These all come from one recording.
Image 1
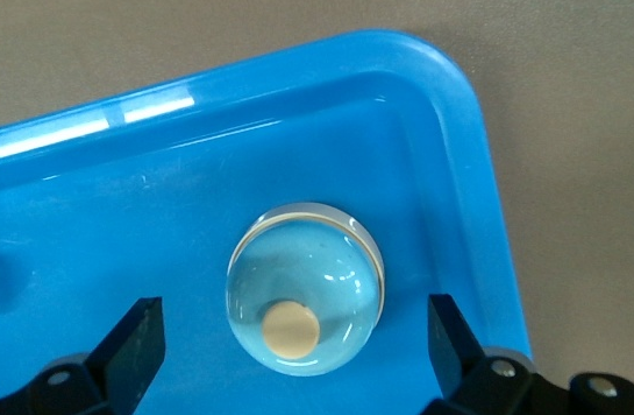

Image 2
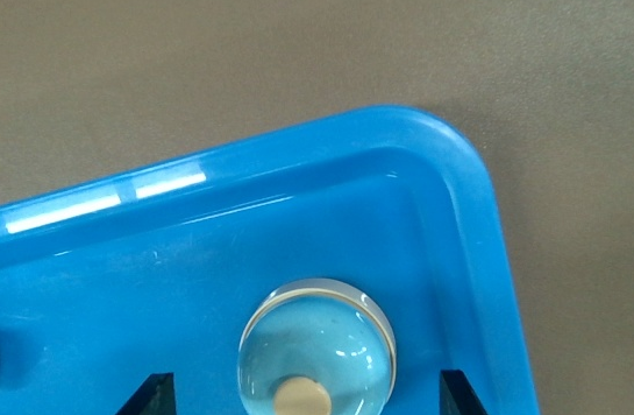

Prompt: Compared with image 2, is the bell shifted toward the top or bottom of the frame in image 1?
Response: Top

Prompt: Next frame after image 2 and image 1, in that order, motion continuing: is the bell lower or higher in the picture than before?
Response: Higher

